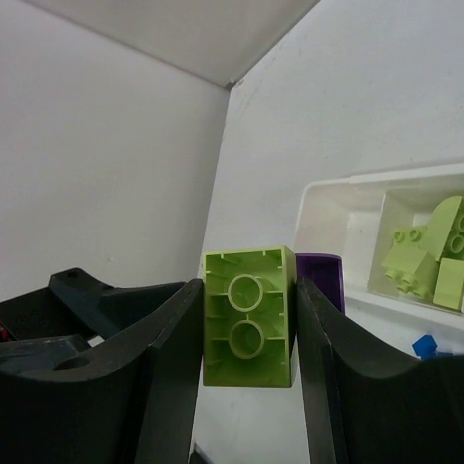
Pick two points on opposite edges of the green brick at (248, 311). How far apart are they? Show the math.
Physical span ≈ 4.5 cm
Opposite edges: (248, 249), (248, 386)
Span in pixels = 386 - 249 = 137 px
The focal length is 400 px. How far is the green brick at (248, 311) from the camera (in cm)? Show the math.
Depth = focal length * physical span / span in pixels = 400 * 4.5 / 137 = 13.1 cm
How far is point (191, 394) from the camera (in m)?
0.111
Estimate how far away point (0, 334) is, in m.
0.229
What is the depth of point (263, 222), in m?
0.594
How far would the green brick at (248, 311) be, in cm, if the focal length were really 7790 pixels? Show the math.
Depth = focal length * physical span / span in pixels = 7790 * 4.5 / 137 = 255.9 cm
